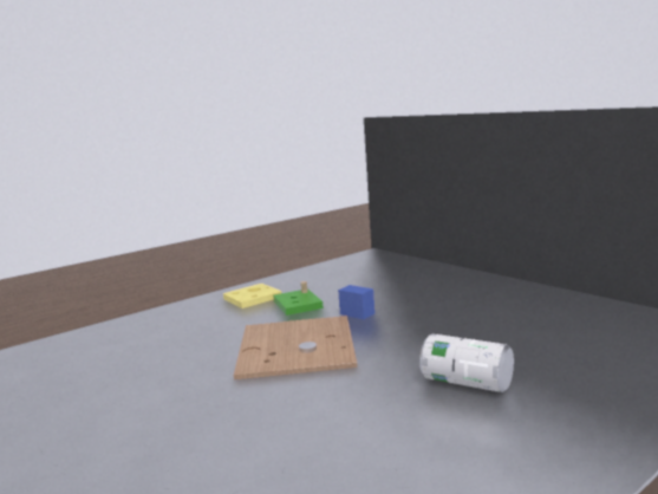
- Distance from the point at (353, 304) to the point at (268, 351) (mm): 218 millimetres
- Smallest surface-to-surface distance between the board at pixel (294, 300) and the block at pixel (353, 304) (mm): 55 millimetres
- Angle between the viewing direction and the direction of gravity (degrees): 77°
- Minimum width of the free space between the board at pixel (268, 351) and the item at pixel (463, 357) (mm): 116 millimetres
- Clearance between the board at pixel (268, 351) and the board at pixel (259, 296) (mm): 129 millimetres
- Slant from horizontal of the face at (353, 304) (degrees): 90°
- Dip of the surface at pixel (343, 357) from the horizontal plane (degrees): 1°
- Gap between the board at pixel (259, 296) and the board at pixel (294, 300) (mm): 14 millimetres
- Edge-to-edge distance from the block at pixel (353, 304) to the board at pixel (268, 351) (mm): 16 millimetres
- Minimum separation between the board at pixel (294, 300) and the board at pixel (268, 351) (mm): 57 millimetres
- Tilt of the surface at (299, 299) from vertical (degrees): 89°
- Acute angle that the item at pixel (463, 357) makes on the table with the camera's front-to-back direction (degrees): 56°
